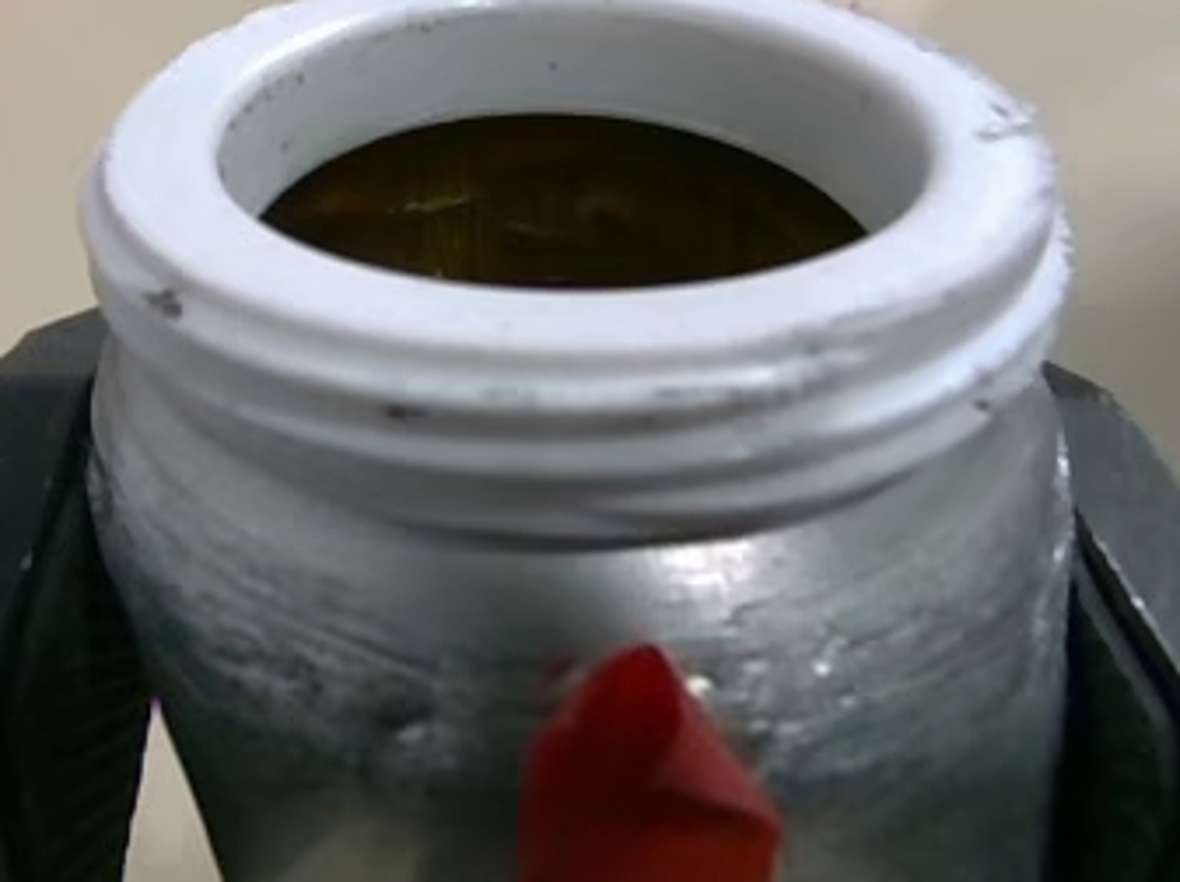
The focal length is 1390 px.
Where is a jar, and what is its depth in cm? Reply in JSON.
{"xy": [572, 316], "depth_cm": 5.5}
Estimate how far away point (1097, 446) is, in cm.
7.2
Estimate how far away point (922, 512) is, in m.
0.06
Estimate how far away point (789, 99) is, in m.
0.07
